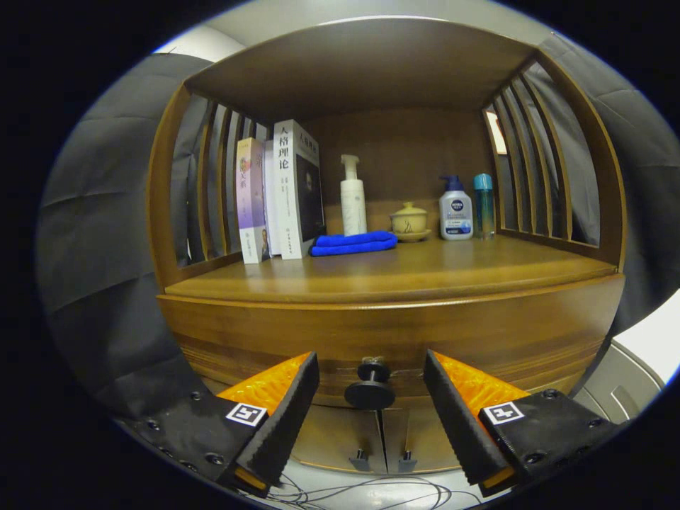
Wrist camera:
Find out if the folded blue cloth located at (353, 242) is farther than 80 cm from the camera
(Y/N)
N.
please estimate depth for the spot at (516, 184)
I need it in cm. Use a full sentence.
The spot at (516, 184) is at a depth of 32 cm.
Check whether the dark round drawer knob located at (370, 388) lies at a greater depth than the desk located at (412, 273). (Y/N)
N.
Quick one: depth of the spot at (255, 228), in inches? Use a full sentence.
The camera is separated from the spot at (255, 228) by 14 in.
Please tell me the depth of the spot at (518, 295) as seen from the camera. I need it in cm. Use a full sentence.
In this image, the depth of the spot at (518, 295) is roughly 13 cm.
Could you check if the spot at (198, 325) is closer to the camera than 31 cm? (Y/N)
Y.
